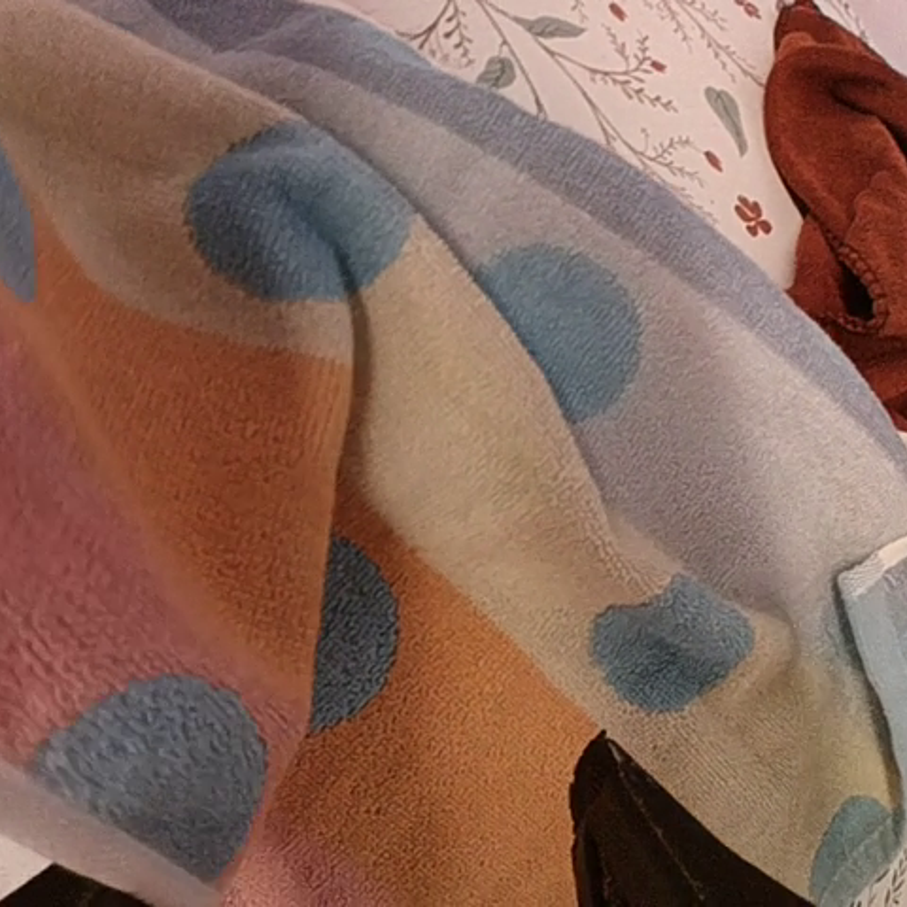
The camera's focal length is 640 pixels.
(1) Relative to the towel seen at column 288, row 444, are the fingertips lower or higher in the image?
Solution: In the image, the fingertips appear lower than the towel seen at column 288, row 444.
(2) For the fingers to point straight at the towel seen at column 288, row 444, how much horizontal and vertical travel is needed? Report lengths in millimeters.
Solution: Move the gripper 19mm left and 35mm up.
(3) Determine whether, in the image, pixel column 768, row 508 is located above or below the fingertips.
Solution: In the image, pixel column 768, row 508 is above the fingertips.
